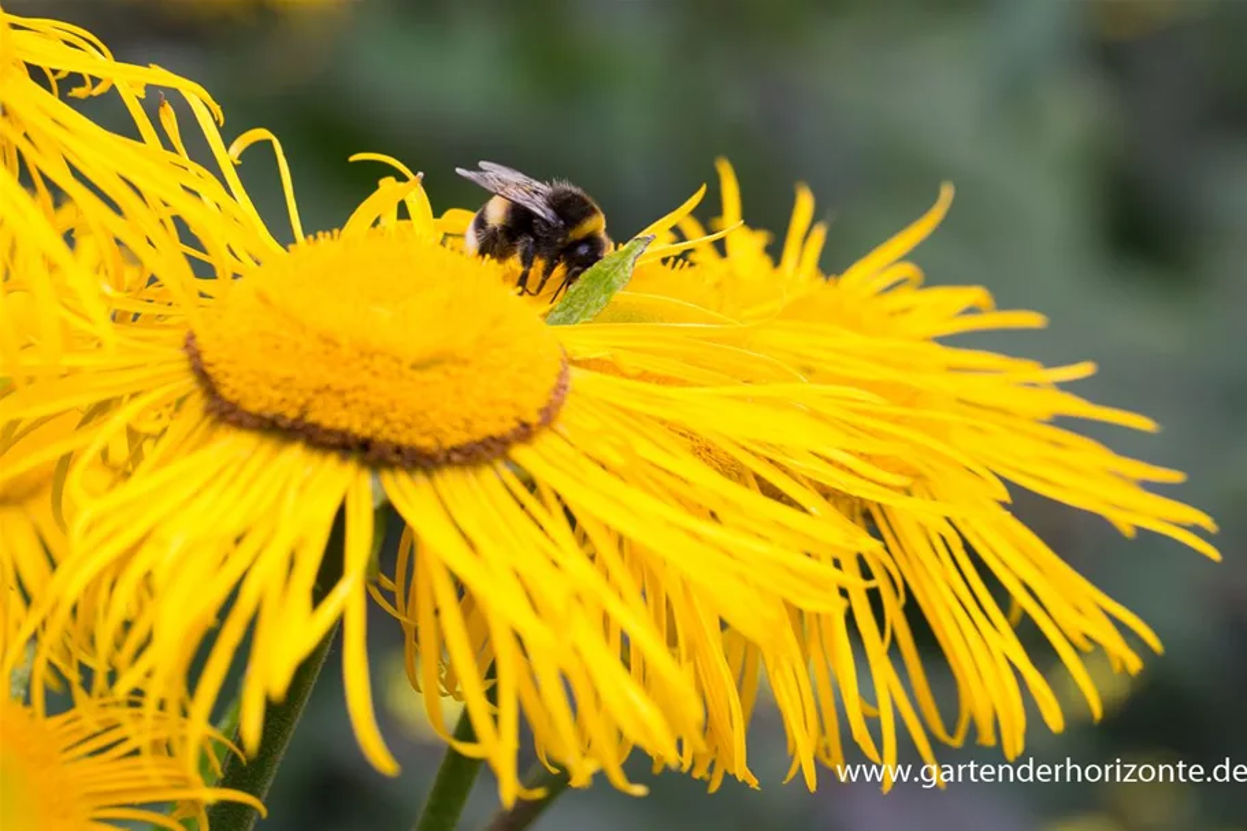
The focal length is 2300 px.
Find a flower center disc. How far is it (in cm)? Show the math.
Position in the image: (381, 352)
Endpoints: (192, 333), (564, 374)
Size in the image = sqrt((564 - 192)^2 + (374 - 333)^2) = 374 px
Real size: about 3.3 cm
Distance = focal length * real size / size in the image = 2300 * 3.3 / 374 = 20.3 cm
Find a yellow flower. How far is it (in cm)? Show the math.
Position in the image: (930, 463)
Endpoints: (722, 162), (1061, 726)
Size in the image = sqrt((1061 - 722)^2 + (726 - 162)^2) = 658 px
Real size: about 6.7 cm
Distance = focal length * real size / size in the image = 2300 * 6.7 / 658 = 23.4 cm
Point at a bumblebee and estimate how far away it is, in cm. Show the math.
Position in the image: (535, 226)
Endpoints: (455, 171), (601, 258)
Size in the image = sqrt((601 - 455)^2 + (258 - 171)^2) = 170 px
Real size: about 2.0 cm
Distance = focal length * real size / size in the image = 2300 * 2.0 / 170 = 27.1 cm
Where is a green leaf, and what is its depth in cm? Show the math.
Position in the image: (598, 285)
Endpoints: (549, 325), (652, 234)
Size in the image = sqrt((652 - 549)^2 + (325 - 234)^2) = 137 px
Real size: about 1.3 cm
Distance = focal length * real size / size in the image = 2300 * 1.3 / 137 = 21.8 cm
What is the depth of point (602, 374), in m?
0.219
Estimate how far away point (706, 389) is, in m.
0.217
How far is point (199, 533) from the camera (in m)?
0.189
